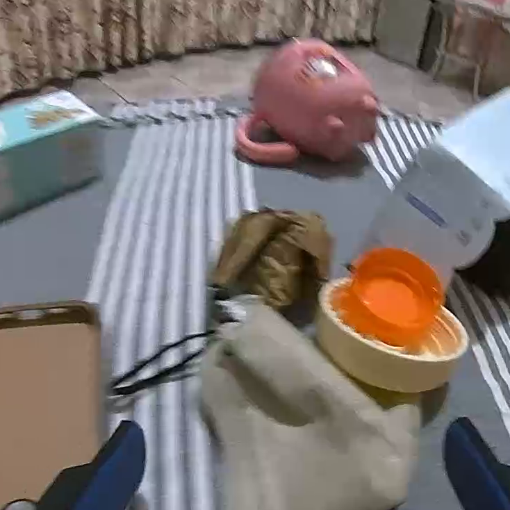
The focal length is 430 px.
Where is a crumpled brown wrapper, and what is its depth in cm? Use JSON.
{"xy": [276, 253], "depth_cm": 17.3}
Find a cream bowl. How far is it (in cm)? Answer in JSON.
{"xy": [394, 354], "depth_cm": 14.4}
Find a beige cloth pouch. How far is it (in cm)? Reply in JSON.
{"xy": [303, 440], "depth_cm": 13.4}
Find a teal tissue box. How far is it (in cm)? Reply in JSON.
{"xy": [15, 173], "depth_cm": 20.9}
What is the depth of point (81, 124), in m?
0.223
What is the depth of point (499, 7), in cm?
190.8
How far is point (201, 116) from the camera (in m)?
0.324
